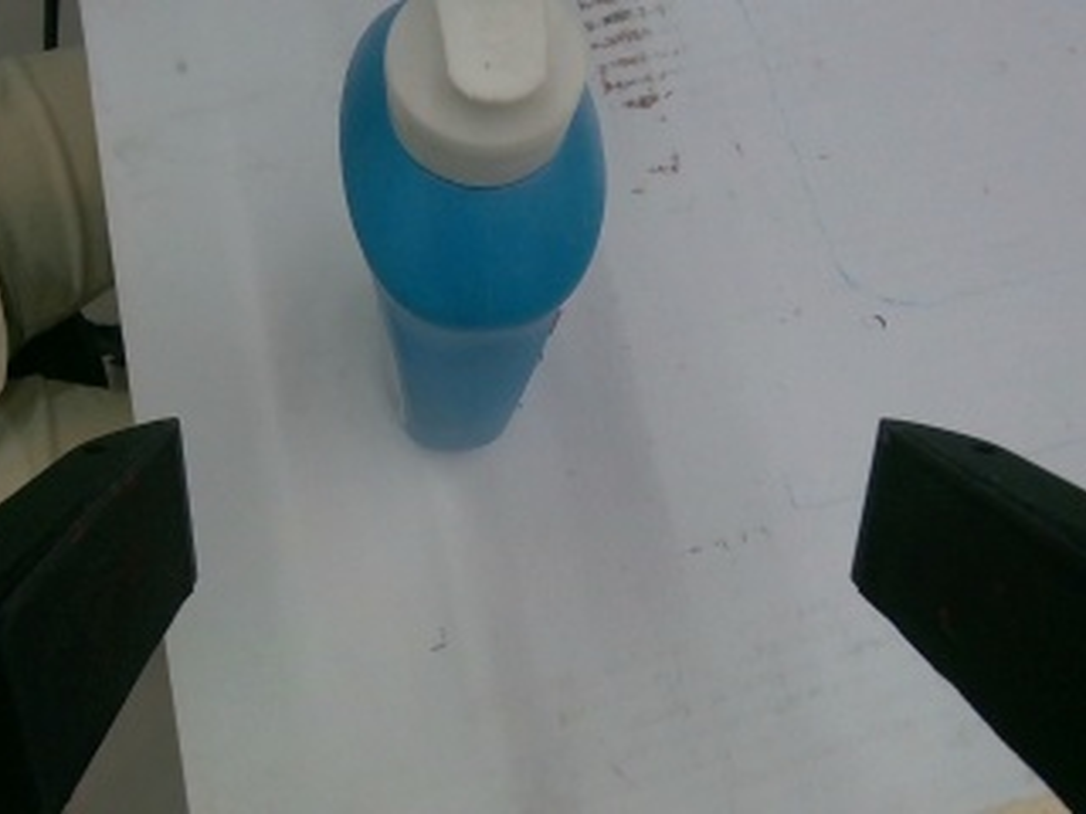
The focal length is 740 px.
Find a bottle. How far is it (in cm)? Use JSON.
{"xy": [473, 154], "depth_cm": 12.0}
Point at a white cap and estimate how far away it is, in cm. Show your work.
Position in the image: (483, 55)
Opposite edges: (388, 93), (578, 93)
Size in pixels = 578 - 388 = 190 px
Actual size: about 3.0 cm
Distance from the camera = focal length * actual size / size in pixels = 740 * 3.0 / 190 = 11.7 cm
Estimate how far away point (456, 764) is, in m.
0.26
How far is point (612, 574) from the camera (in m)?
0.27
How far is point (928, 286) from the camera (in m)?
0.30
